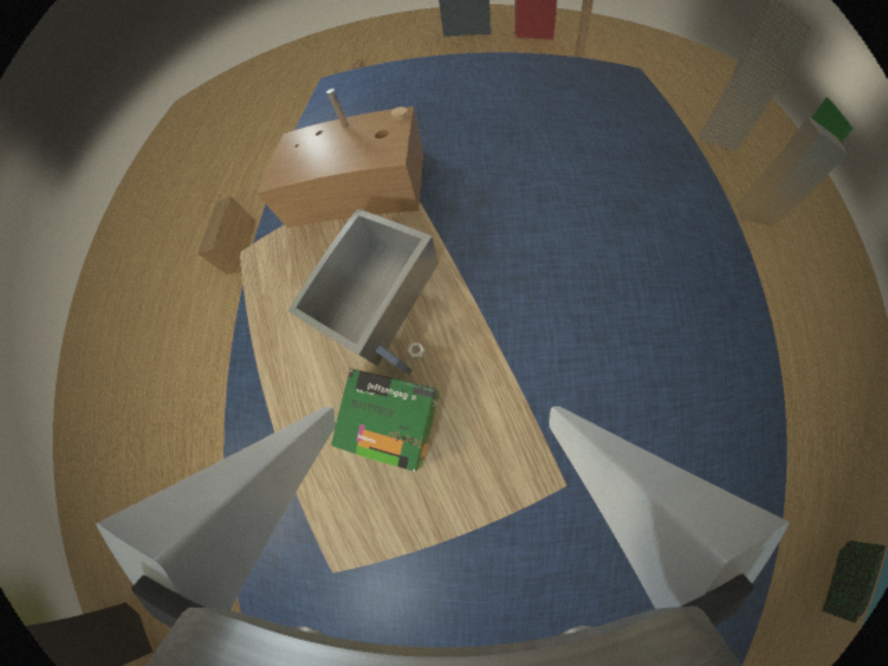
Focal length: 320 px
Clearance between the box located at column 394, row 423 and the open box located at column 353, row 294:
1.0 cm
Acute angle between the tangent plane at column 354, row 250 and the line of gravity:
2 deg
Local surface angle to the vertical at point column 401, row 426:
90 deg
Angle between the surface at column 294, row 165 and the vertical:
90 deg
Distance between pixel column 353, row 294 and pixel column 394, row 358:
10.6 cm
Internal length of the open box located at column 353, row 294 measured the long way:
10.8 cm
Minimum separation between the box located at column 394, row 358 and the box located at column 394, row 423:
0.8 cm
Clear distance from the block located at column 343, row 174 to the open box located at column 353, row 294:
3.0 cm
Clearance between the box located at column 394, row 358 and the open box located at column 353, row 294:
1.1 cm
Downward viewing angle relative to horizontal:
73 deg
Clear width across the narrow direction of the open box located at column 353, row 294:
7.3 cm
